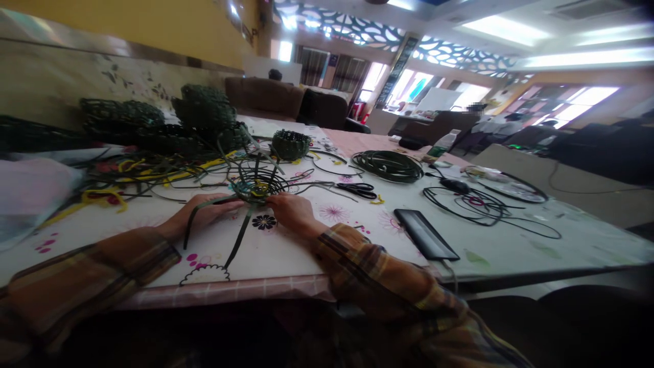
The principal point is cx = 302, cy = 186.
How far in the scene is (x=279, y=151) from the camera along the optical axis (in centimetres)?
59.3

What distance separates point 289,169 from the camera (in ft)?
1.852

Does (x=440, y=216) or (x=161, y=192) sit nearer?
(x=161, y=192)

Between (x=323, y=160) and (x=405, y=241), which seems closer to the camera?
(x=405, y=241)

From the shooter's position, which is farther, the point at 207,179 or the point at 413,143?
the point at 413,143

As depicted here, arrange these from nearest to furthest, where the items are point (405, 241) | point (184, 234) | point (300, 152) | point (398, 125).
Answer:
point (184, 234), point (405, 241), point (300, 152), point (398, 125)

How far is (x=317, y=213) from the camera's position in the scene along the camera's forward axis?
1.286 feet

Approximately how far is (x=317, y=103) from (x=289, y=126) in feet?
2.772

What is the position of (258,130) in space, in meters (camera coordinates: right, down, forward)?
(-0.225, -0.384, 0.821)

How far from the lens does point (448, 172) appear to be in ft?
2.604

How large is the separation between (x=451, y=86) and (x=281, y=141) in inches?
298.48

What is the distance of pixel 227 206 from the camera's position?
30.1cm

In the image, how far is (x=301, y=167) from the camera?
593 mm

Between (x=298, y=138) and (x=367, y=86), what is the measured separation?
645.7cm

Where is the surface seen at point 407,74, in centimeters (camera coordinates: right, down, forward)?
(336.1, -475.5, 504.6)

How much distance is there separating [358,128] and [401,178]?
4.458 feet

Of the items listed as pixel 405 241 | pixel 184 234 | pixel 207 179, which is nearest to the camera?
pixel 184 234

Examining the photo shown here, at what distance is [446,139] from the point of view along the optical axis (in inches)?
29.94

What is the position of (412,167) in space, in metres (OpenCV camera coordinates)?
(0.483, -0.114, 0.696)

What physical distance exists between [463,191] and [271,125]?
1.007m

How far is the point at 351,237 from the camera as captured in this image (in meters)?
0.273

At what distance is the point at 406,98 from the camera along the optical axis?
5560 mm

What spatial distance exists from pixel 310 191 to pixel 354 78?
6347mm
